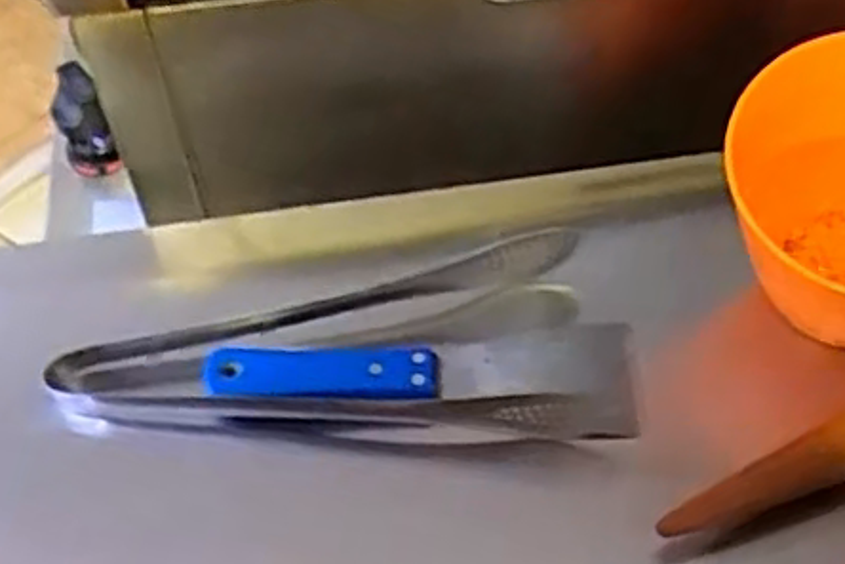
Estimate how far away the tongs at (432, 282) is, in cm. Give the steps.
Edges: (48, 392), (570, 255)
Actual size ≈ 29.1 cm
Size in pixels = √((570 − 48)² + (392 − 255)²) = 540 px
Focal length ≈ 1090 px
Distance from the camera = focal length × actual size ÷ size in pixels = 1090 × 29.1 ÷ 540 = 58.7 cm
